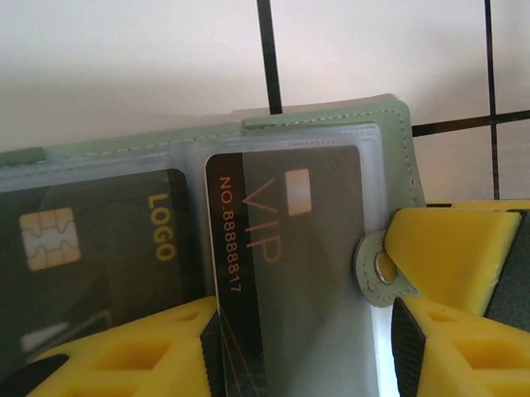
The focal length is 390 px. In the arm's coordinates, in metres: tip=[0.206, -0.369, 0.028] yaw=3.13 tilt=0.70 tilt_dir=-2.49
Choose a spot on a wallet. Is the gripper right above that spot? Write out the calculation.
Wallet: at (320, 122)
Where the gripper would land: (290, 298)
Error right in the picture ≈ 0.014 m
Error up in the picture ≈ 0.048 m
Picture right, in the arm's axes = (cos(yaw), sin(yaw)) = (cos(3.13), sin(3.13)) = (-1.000, 0.012)
Picture up, in the arm's axes = (-sin(yaw), cos(yaw)) = (-0.012, -1.000)
Move = error right × picture right + error up × picture up = 0.014 × (-1.000, 0.012) + 0.048 × (-0.012, -1.000) = (-0.015, -0.048) m
New position = tip + move = (0.206, -0.369) + (-0.015, -0.048) = (0.191, -0.417) m
Length of the move = √((-0.015)² + (-0.048)²) = 0.050 m
Lined up (within 0.02 m)? 0.050 ≥ 0.02, so no
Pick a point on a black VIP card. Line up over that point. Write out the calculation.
Black VIP card: at (292, 249)
Where the gripper would land: (290, 298)
Error right in the picture ≈ 0.001 m
Error up in the picture ≈ 0.013 m
Picture right, in the arm's axes = (cos(yaw), sin(yaw)) = (cos(3.13), sin(3.13)) = (-1.000, 0.012)
Picture up, in the arm's axes = (-sin(yaw), cos(yaw)) = (-0.012, -1.000)
Move = error right × picture right + error up × picture up = 0.001 × (-1.000, 0.012) + 0.013 × (-0.012, -1.000) = (-0.001, -0.013) m
New position = tip + move = (0.206, -0.369) + (-0.001, -0.013) = (0.205, -0.382) m
Length of the move = √((-0.001)² + (-0.013)²) = 0.013 m
Lined up already (within 0.02 m)? 0.013 < 0.02, so yes
